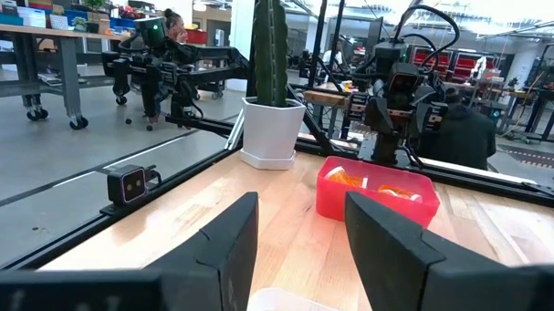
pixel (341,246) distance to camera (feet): 1.3
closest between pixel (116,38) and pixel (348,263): pixel (348,263)
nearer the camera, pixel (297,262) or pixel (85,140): pixel (297,262)
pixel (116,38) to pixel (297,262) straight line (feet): 11.4
